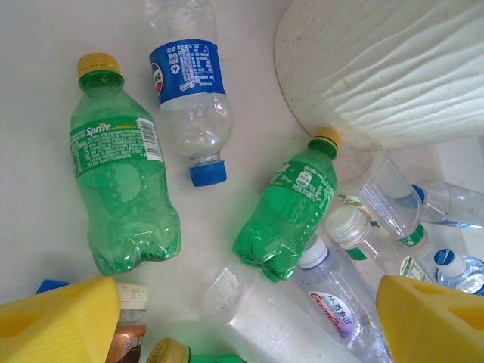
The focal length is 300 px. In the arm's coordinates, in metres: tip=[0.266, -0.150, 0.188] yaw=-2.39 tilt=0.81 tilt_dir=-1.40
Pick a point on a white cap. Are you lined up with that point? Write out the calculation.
White cap: at (133, 294)
Spot straight below the gripper: (158, 266)
Gap right in the picture: about -0.011 m
Gap up in the picture: about -0.020 m
Picture right, in the arm's axes = (cos(yaw), sin(yaw)) = (cos(-2.39), sin(-2.39)) = (-0.731, -0.683)
Picture up, in the arm's axes = (-sin(yaw), cos(yaw)) = (0.683, -0.731)
Move = gap right * picture right + gap up * picture up = -0.011 * (-0.731, -0.683) + (-0.020) * (0.683, -0.731) = (-0.006, 0.022) m
Target = tip + move = (0.266, -0.150) + (-0.006, 0.022) = (0.260, -0.128) m
Distance to move = sqrt((-0.006)^2 + 0.022^2) = 0.023 m
Lined up (within 0.02 m)? 0.023 >= 0.02, so no
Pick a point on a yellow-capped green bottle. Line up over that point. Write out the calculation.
Yellow-capped green bottle: at (119, 172)
Spot straight below the gripper: (158, 266)
Gap right in the picture: about -0.028 m
Gap up in the picture: about 0.059 m
Picture right, in the arm's axes = (cos(yaw), sin(yaw)) = (cos(-2.39), sin(-2.39)) = (-0.731, -0.683)
Picture up, in the arm's axes = (-sin(yaw), cos(yaw)) = (0.683, -0.731)
Move = gap right * picture right + gap up * picture up = -0.028 * (-0.731, -0.683) + 0.059 * (0.683, -0.731) = (0.061, -0.024) m
Target = tip + move = (0.266, -0.150) + (0.061, -0.024) = (0.327, -0.174) m
Distance to move = sqrt(0.061^2 + (-0.024)^2) = 0.066 m
Lined up already (within 0.02 m)? 0.066 >= 0.02, so no
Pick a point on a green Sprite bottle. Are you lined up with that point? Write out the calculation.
Green Sprite bottle: at (295, 202)
Spot straight below the gripper: (158, 266)
Gap right in the picture: about 0.112 m
Gap up in the picture: about 0.048 m
Picture right, in the arm's axes = (cos(yaw), sin(yaw)) = (cos(-2.39), sin(-2.39)) = (-0.731, -0.683)
Picture up, in the arm's axes = (-sin(yaw), cos(yaw)) = (0.683, -0.731)
Move = gap right * picture right + gap up * picture up = 0.112 * (-0.731, -0.683) + 0.048 * (0.683, -0.731) = (-0.049, -0.112) m
Target = tip + move = (0.266, -0.150) + (-0.049, -0.112) = (0.217, -0.262) m
Distance to move = sqrt((-0.049)^2 + (-0.112)^2) = 0.122 m
Lined up (within 0.02 m)? 0.122 >= 0.02, so no
